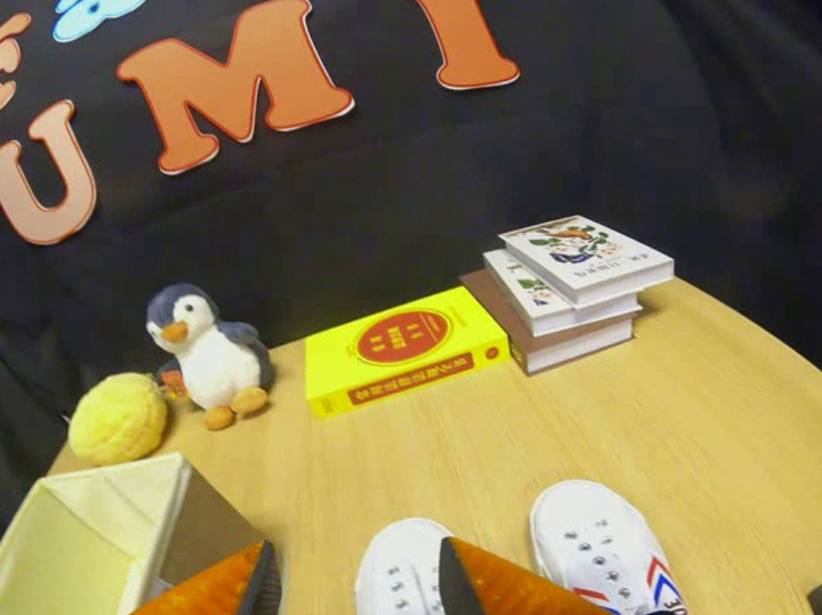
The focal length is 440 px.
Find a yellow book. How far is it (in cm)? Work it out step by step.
Pixel: (433, 340)
Opposite edges: (305, 380), (493, 319)
Size in pixels = √((493 − 305)² + (380 − 319)²) = 198 px
Physical size ≈ 26.3 cm
Distance from the camera = focal length × physical size ÷ size in pixels = 440 × 26.3 ÷ 198 = 58.4 cm
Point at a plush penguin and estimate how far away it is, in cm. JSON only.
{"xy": [220, 353], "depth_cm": 58.1}
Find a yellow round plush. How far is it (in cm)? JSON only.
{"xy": [119, 415], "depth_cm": 55.3}
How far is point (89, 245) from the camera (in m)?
0.75
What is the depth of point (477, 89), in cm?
57.1
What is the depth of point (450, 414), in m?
0.48
